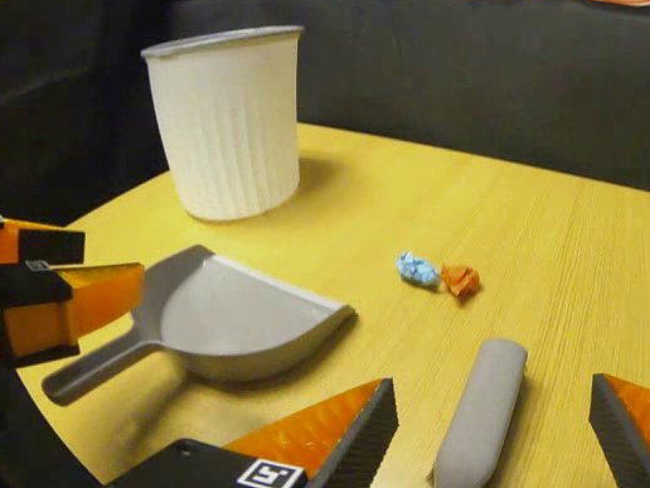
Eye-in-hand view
Quick one: depth of pixel (x=631, y=400)? Answer in a sentence.
The depth is 3.7 in.
Pixel (x=300, y=431) vs pixel (x=636, y=481): how much deeper into the scene is the first? Answer in a sentence.
It's 1.9 in deeper.
In this image, which is closer: pixel (x=314, y=462) or pixel (x=297, y=370)? Answer in a sentence.
It's pixel (x=314, y=462).
Depth estimate for pixel (x=296, y=431), please. Tell me briefly.
Estimated at 4.4 in.
the depth at pixel (x=339, y=333)? Tell me briefly.
Somewhere near 14.1 in.
